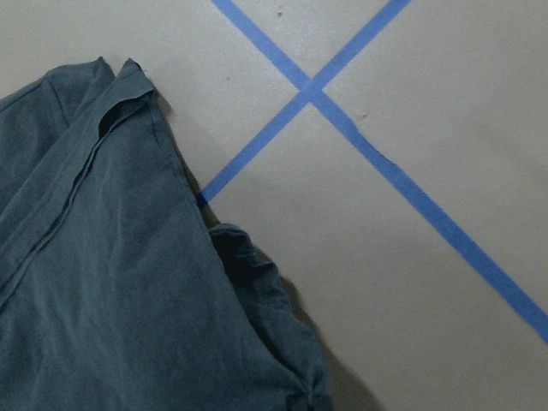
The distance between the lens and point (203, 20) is 292 millimetres.
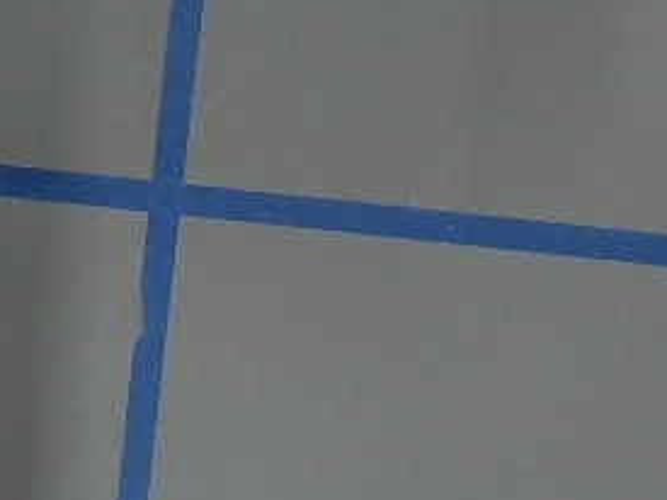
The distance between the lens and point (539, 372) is 367 millimetres.
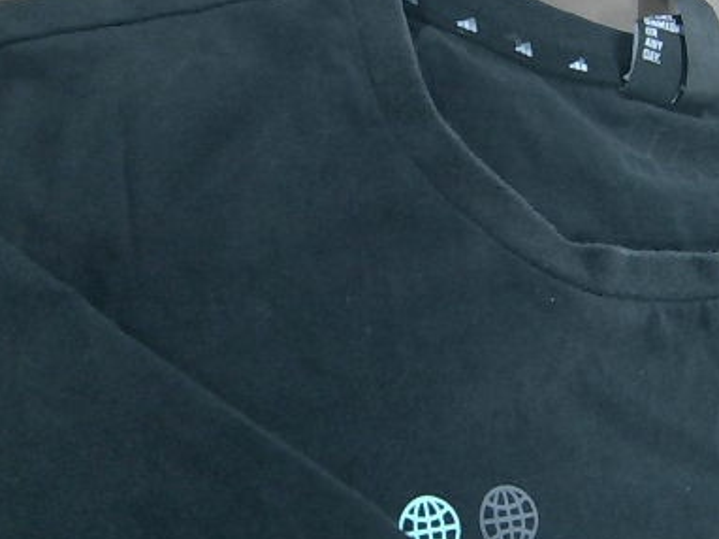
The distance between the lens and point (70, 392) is 206 millimetres.
